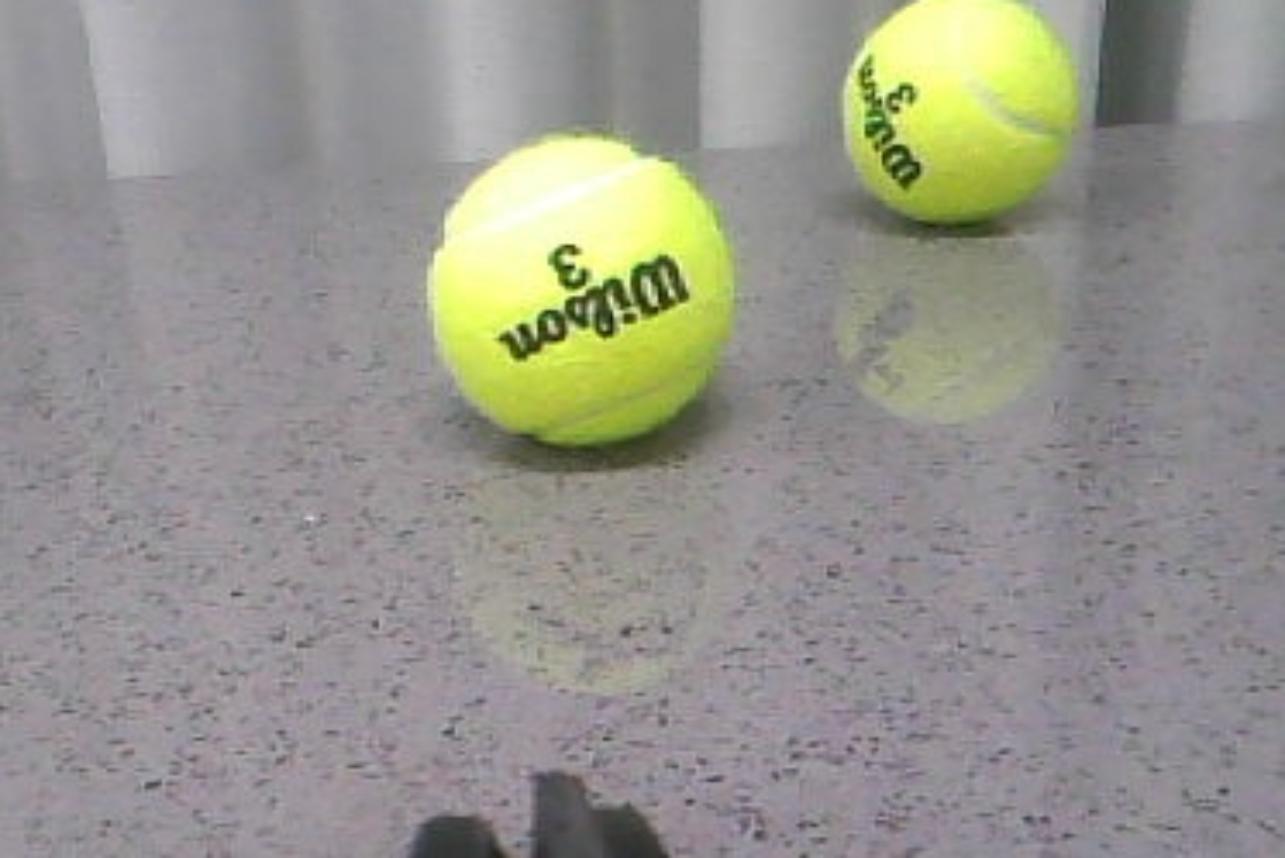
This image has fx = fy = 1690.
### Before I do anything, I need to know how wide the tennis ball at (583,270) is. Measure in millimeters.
I'd estimate 62 millimeters.

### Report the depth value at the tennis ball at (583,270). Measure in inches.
About 13.1 inches.

